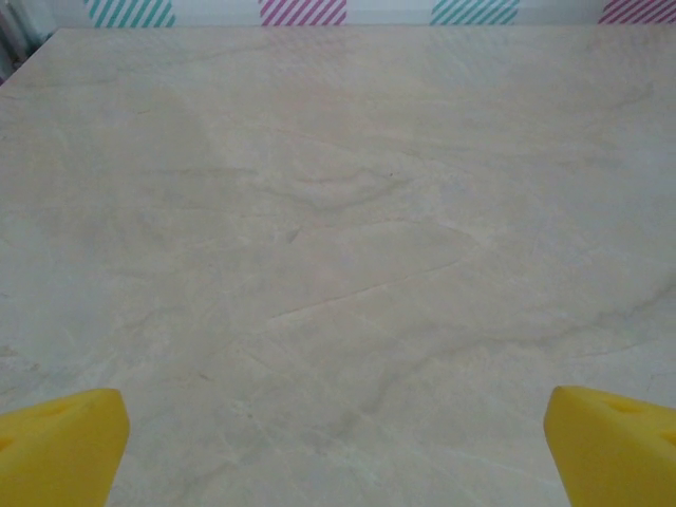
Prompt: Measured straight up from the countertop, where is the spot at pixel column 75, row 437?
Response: Its height is 8.9 centimetres.

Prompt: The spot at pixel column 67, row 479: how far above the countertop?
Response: It's 8.7 centimetres up.

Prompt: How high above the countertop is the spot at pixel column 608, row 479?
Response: Its height is 8.7 centimetres.

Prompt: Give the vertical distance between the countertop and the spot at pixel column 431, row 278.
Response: It's 0.0 centimetres up.

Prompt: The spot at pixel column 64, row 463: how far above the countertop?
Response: Its height is 8.9 centimetres.

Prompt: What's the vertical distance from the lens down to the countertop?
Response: It's 17.1 centimetres up.

